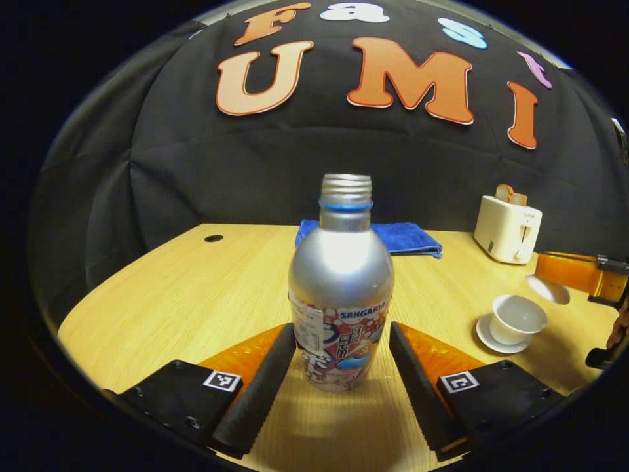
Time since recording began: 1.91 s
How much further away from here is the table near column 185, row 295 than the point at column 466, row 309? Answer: roughly 46 mm
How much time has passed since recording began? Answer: 1.91 s
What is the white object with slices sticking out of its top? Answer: It is a toaster with bread in it.
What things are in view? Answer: Bottle, blue cloth, toaster, white cup and saucer, table, gripper fingers, letters
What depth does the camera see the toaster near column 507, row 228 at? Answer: roughly 312 mm
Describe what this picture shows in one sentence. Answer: A gripper's two fingers are on either side of a silver bottle on a light wooden table, with several other items behind it and colourful letters on a black backdrop.
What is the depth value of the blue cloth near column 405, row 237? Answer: roughly 426 mm
